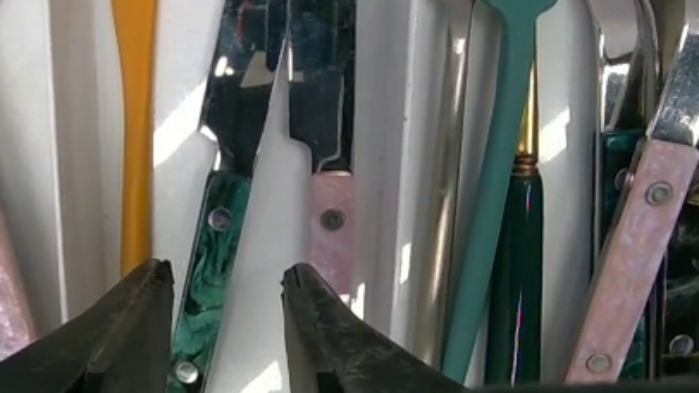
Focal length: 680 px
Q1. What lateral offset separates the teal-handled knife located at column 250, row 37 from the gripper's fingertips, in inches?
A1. 0.2 inches to the right to line up with the teal-handled knife located at column 250, row 37.

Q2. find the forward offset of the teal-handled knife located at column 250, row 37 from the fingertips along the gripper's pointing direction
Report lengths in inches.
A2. Around 2.3 inches to go.

